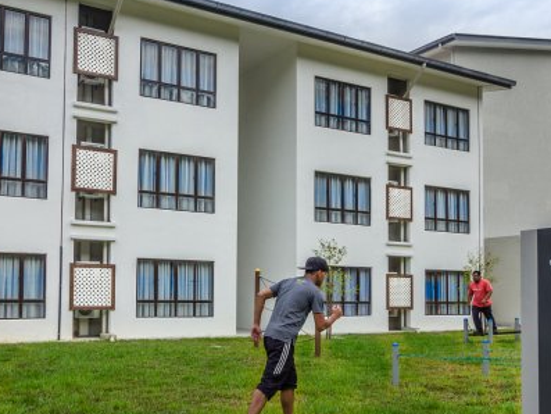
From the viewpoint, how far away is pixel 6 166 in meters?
18.9

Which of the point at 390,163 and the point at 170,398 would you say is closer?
the point at 170,398

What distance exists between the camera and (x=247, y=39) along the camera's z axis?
24.8 metres

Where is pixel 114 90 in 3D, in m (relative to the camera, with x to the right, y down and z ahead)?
(-5.14, -3.60, 21.11)

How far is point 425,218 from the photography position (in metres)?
27.4

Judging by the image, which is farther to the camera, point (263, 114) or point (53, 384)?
point (263, 114)

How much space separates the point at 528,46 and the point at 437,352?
20540mm

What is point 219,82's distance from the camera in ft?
77.0

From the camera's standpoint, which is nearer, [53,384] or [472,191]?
[53,384]

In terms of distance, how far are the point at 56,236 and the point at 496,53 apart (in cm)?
2235

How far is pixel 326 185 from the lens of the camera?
2509 cm

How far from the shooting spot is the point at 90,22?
70.0ft

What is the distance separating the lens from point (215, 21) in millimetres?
23109

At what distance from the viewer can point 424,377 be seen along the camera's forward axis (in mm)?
11383

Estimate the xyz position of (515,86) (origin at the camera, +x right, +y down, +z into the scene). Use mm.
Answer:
(11191, -5491, 32094)

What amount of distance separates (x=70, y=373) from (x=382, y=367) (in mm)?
5804

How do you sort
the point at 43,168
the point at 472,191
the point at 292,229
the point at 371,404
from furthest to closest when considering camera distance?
the point at 472,191
the point at 292,229
the point at 43,168
the point at 371,404

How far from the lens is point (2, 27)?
768 inches

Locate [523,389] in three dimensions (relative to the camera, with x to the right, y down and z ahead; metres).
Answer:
(1.15, 0.86, 3.04)

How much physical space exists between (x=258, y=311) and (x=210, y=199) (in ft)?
51.1

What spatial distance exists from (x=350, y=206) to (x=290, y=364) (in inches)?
758

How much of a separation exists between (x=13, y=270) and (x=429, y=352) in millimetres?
11777

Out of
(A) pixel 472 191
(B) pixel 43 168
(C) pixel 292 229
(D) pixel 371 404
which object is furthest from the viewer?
(A) pixel 472 191
